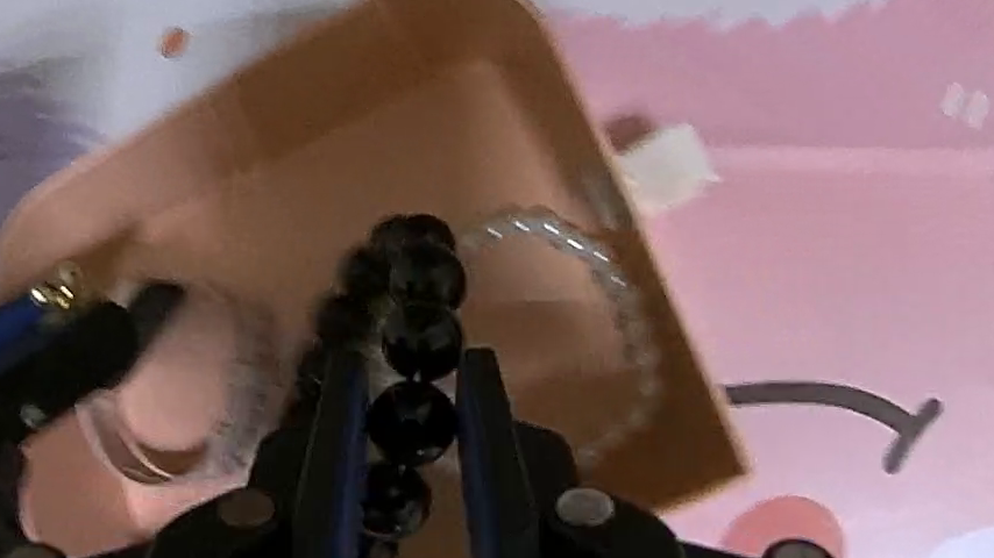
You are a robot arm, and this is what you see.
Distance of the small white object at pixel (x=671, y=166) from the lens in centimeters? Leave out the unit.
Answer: 14.8
